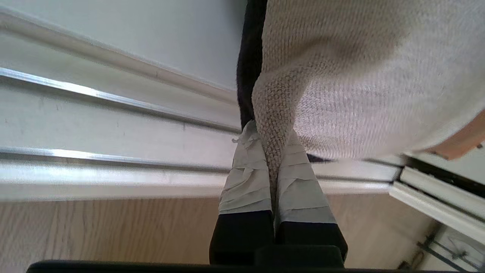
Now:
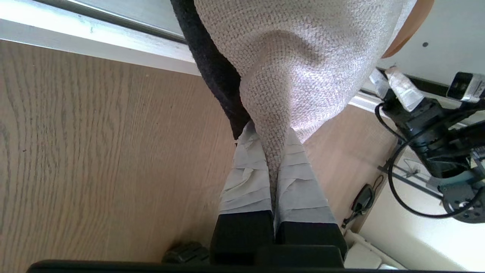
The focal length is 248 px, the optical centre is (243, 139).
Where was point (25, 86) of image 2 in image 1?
[98, 208]
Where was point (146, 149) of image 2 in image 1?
[190, 249]
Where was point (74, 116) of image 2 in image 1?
[133, 227]
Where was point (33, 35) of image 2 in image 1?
[122, 192]
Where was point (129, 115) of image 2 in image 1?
[180, 220]
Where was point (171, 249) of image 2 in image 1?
out of view
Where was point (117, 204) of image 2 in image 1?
out of view
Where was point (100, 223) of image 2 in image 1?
out of view
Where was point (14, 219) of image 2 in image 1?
out of view
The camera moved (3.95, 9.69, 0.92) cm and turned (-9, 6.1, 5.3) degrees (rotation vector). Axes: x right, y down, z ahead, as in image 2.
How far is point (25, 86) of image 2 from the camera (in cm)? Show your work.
Match in image 1: (98, 208)
Lens distortion: small
Without the rotation = (98, 208) rotated by (9, -6.1, -5.3) degrees = (72, 185)
Parallax in y = 185 - 86 = 99 px
Pixels from centre = 185 - 139 = 46 px
Depth = (focal length · move down - pixels from centre · move ahead) / parallax = (248 · 9.69 - 46 · 0.92) / 99 = (2403.12 - 42.32) / 99 = 2360.8 / 99 = 23.8 cm
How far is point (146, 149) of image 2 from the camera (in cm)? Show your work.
Match in image 1: (190, 249)
Lens distortion: small
Without the rotation = (190, 249) rotated by (9, -6.1, -5.3) degrees = (174, 213)
Parallax in y = 213 - 149 = 64 px
Pixels from centre = 213 - 139 = 74 px
Depth = (focal length · move down - pixels from centre · move ahead) / parallax = (248 · 9.69 - 74 · 0.92) / 64 = (2403.12 - 68.08) / 64 = 2335.04 / 64 = 36.5 cm
